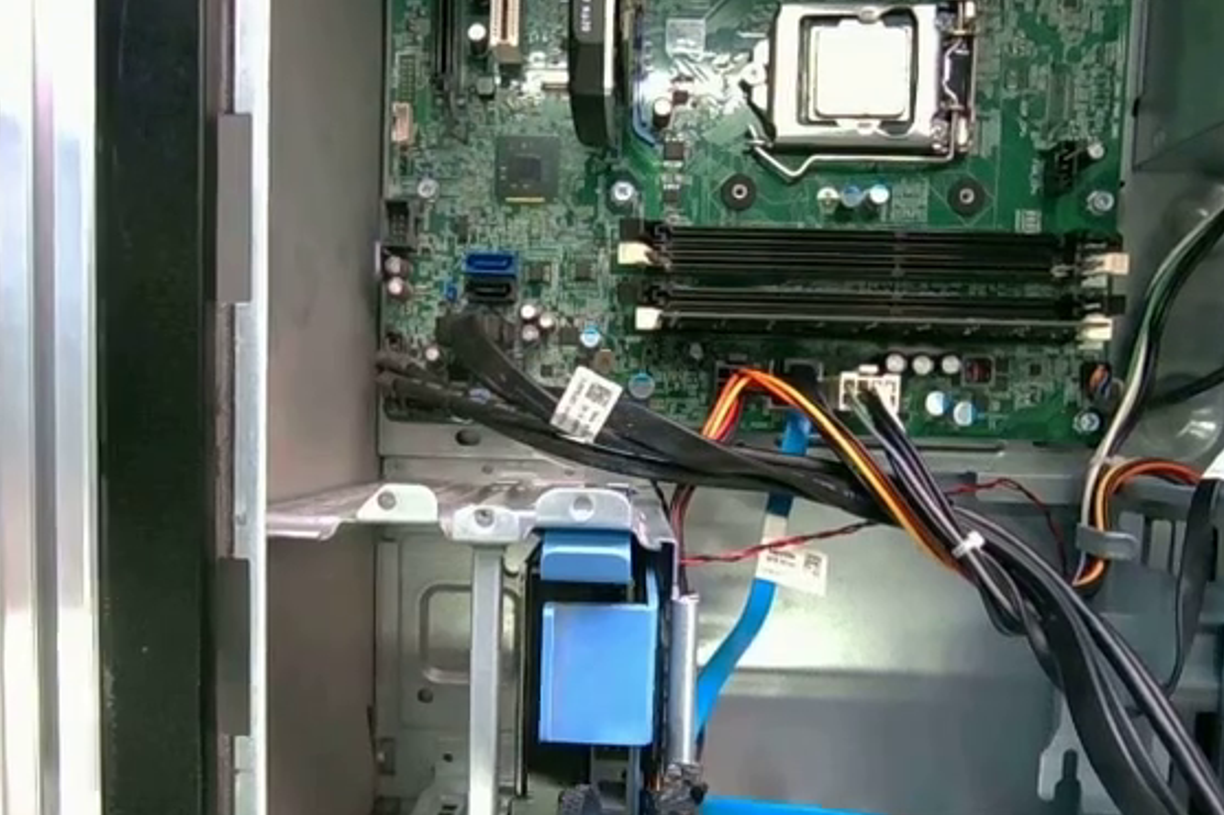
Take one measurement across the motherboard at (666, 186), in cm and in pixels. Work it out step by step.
True span ≈ 24.2 cm
Edges: (388, 180), (1119, 196)
Span in pixels = √((1119 − 388)² + (196 − 180)²) = 731 px
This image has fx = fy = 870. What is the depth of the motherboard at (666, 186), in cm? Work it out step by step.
Depth = focal length × true span / span in pixels = 870 × 24.2 / 731 = 28.8 cm
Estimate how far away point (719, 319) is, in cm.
27.6
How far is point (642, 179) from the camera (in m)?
0.29
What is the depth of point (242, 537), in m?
0.15
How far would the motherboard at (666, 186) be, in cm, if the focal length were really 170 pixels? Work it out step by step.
Depth = focal length × true span / span in pixels = 170 × 24.2 / 731 = 5.6 cm
